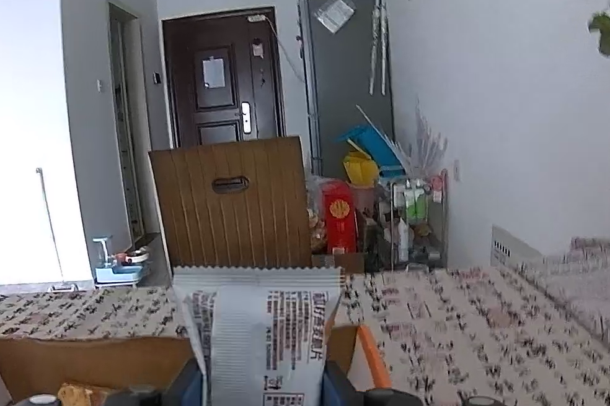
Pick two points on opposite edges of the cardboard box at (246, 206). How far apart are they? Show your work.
Physical size ≈ 37.2 cm
Endpoints: (161, 215), (307, 201)
Apparent size = √((307 - 161)² + (215 - 201)²) = 147 px
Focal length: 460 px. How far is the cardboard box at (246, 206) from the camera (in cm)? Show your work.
Distance = focal length × physical size / apparent size = 460 × 37.2 / 147 = 116.4 cm
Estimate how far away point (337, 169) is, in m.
2.96
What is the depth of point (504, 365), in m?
0.37
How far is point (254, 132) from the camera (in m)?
4.62
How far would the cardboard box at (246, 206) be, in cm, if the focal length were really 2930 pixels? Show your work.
Distance = focal length × physical size / apparent size = 2930 × 37.2 / 147 = 741.5 cm
